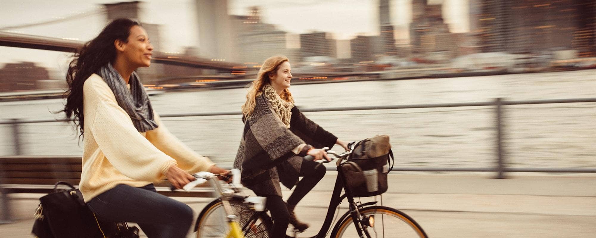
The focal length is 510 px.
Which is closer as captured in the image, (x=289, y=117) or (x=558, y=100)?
(x=289, y=117)

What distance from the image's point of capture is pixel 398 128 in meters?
7.66

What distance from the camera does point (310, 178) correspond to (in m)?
3.22

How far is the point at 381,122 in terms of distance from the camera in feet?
23.3

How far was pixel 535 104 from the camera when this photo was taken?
245 inches

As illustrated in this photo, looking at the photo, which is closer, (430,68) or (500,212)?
(500,212)

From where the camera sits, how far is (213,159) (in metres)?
4.66

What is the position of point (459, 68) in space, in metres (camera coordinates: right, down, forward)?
(23.45, -7.28, 74.31)

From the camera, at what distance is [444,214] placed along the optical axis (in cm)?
444

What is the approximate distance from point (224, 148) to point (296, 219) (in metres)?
4.72

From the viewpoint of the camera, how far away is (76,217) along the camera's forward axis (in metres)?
2.06

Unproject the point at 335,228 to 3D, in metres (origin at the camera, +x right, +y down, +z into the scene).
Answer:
(0.20, 0.59, 2.78)

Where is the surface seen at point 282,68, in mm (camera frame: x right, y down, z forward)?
(-94, -305, 3072)

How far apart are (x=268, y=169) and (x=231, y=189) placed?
852mm

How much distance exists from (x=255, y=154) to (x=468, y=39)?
262 feet

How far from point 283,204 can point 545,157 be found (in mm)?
7086

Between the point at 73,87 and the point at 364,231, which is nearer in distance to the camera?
the point at 73,87

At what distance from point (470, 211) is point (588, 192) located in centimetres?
141

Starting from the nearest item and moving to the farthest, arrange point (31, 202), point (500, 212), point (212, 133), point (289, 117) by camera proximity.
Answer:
1. point (289, 117)
2. point (500, 212)
3. point (31, 202)
4. point (212, 133)

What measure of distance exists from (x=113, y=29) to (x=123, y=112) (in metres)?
0.36

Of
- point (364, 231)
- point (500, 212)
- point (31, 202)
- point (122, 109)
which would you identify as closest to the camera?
point (122, 109)

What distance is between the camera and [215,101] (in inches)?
2980

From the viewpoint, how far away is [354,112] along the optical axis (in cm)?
700
